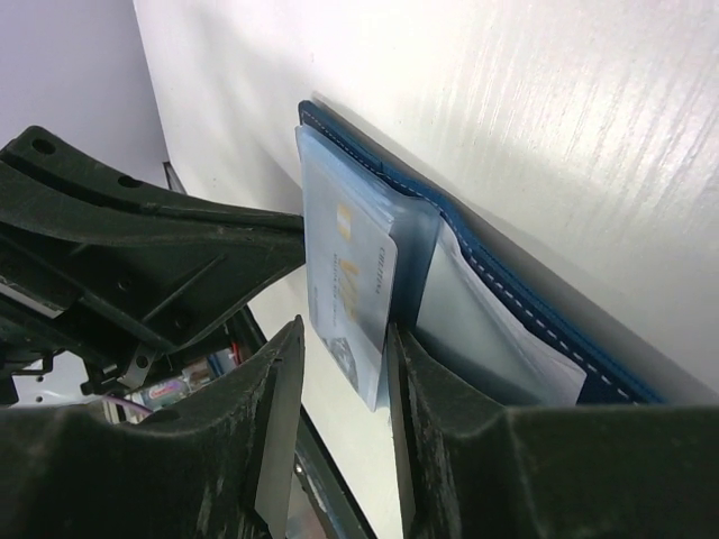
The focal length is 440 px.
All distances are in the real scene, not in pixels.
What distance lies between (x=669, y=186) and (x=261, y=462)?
0.275 feet

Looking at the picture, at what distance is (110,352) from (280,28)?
153 mm

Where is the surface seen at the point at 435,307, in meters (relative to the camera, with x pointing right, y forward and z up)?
(0.020, 0.119, -0.009)

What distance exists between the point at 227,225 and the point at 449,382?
123 millimetres

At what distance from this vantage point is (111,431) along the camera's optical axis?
0.040 meters

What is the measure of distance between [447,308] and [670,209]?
0.187 ft

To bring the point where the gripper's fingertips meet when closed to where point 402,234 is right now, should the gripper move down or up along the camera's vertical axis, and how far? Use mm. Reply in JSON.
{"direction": "up", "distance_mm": 29}

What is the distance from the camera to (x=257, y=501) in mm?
80

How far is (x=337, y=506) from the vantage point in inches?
13.69

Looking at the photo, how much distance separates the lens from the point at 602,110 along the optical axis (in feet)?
0.234

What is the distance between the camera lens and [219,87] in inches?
10.58

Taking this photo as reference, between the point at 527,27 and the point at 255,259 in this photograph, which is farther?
the point at 255,259

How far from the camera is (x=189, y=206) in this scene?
18.1 centimetres

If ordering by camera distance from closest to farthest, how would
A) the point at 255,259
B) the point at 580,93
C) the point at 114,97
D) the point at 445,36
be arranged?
the point at 580,93 < the point at 445,36 < the point at 255,259 < the point at 114,97

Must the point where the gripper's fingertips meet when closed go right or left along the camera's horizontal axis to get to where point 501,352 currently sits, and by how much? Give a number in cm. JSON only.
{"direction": "right", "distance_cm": 3.8}

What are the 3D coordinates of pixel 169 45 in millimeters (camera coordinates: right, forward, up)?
(-163, 368, 191)

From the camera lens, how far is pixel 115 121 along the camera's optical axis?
0.583 m

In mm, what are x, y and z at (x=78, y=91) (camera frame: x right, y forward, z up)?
(-352, 539, 223)

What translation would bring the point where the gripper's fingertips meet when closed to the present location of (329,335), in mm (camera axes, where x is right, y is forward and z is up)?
(-7, 32, -6)

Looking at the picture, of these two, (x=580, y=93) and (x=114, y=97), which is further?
(x=114, y=97)

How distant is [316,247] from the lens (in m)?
0.163

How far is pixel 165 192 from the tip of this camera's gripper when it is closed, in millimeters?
99

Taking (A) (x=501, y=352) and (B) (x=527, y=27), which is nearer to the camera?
(B) (x=527, y=27)

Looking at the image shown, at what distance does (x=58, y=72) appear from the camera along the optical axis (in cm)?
51.7

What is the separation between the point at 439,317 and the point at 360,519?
9.86 inches

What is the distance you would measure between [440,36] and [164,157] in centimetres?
64.7

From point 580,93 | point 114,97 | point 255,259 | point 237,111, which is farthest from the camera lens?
point 114,97
